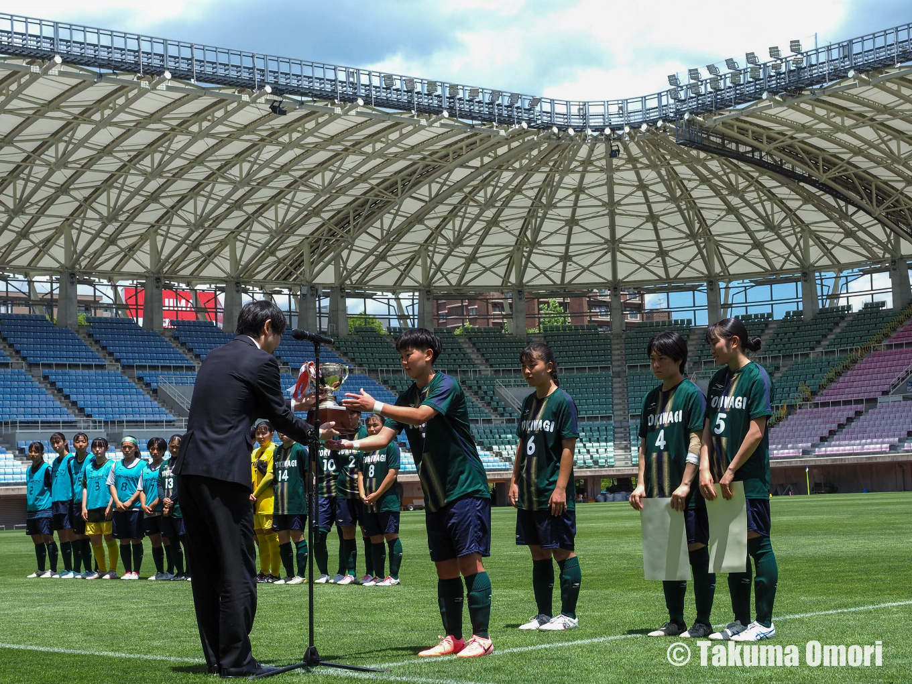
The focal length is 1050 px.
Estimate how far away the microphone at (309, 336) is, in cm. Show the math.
Opposite edges: (291, 333), (333, 341)
Real size across the view ≈ 26.3 cm
Apparent size = sqrt((333 - 291)^2 + (341 - 333)^2) = 43 px
Distance from the camera = focal length * real size / apparent size = 1050 * 26.3 / 43 = 642.2 cm
